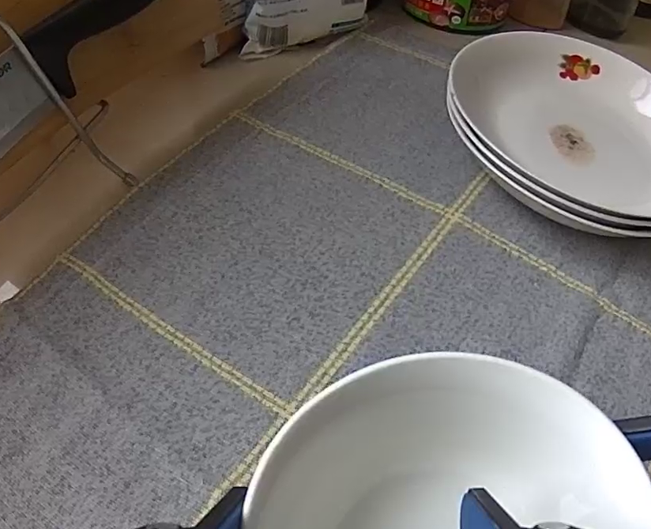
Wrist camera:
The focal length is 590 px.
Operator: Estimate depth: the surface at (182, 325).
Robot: Estimated at 27.7 centimetres.
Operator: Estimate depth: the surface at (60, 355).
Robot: Estimated at 26.2 centimetres.
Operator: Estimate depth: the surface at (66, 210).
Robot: Estimated at 32.8 centimetres.
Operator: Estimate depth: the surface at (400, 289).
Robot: Estimated at 29.4 centimetres.
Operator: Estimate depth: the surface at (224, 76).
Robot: Estimated at 41.8 centimetres.
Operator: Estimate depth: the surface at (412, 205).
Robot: Estimated at 33.1 centimetres.
